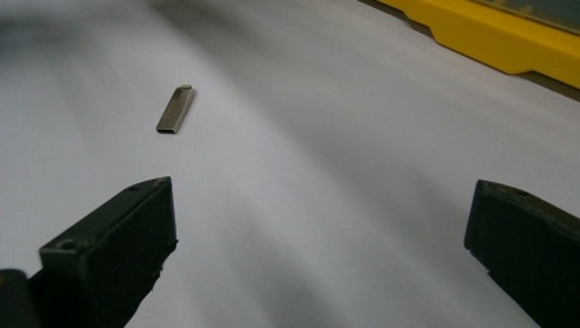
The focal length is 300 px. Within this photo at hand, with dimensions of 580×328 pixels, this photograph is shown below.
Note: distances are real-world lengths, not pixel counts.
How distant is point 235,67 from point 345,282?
6.10 inches

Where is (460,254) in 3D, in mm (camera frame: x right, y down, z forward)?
(70, 38, 122)

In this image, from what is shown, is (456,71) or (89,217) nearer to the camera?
(89,217)

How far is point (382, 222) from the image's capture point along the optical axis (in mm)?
134

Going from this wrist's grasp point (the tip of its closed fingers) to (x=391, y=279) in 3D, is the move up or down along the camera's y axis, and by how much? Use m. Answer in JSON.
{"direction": "down", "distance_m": 0.041}

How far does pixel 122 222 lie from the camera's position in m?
0.066

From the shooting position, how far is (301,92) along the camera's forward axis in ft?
0.605

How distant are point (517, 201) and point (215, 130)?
0.149 metres

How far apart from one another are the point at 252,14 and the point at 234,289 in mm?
207

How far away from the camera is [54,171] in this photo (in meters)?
0.177

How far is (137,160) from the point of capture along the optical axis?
0.173 metres

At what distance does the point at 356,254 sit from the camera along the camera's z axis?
12.8 cm

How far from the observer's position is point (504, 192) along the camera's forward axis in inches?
2.67

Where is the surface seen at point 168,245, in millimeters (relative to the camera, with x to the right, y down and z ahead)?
(-35, 24, 86)

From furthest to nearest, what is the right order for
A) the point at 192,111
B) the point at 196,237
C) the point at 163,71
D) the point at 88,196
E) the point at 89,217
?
the point at 163,71 > the point at 192,111 > the point at 88,196 > the point at 196,237 > the point at 89,217

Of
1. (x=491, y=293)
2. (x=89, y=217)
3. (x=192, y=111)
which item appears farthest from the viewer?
(x=192, y=111)

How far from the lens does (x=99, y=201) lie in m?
0.160

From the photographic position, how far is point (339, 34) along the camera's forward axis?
0.684ft

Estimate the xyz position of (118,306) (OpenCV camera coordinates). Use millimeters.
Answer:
(-37, 31, 64)

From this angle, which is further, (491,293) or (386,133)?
(386,133)

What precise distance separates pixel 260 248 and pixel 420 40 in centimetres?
16.5

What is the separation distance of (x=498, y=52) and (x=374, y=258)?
0.478ft

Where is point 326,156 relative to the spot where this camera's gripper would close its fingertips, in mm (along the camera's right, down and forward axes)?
(10, -10, 44)

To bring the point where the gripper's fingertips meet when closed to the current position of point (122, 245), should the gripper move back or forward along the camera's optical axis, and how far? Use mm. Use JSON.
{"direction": "back", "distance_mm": 47}

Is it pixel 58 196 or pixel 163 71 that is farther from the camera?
pixel 163 71

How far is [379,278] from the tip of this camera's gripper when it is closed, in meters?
0.050

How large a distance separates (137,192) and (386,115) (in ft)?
0.436
